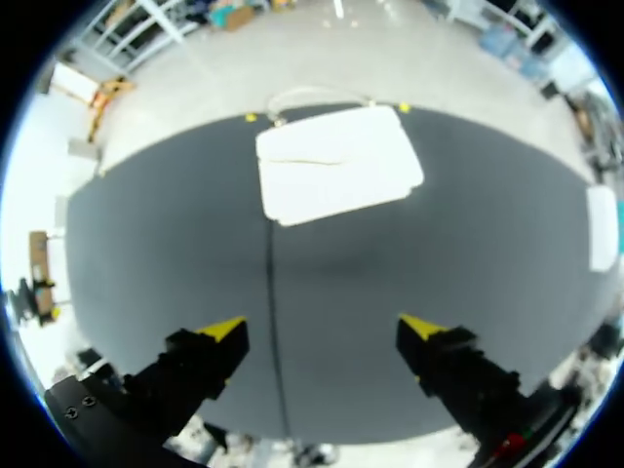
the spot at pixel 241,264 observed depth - 30.5 centimeters
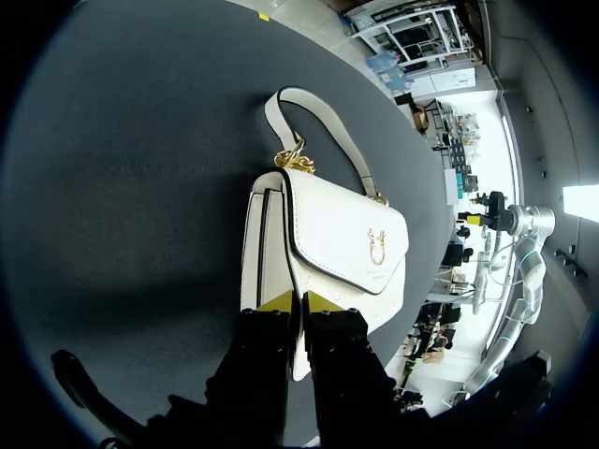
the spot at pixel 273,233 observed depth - 13.1 centimeters
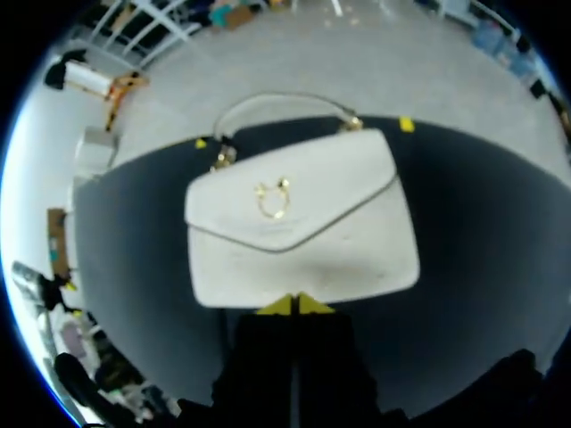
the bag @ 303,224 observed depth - 13.4 centimeters
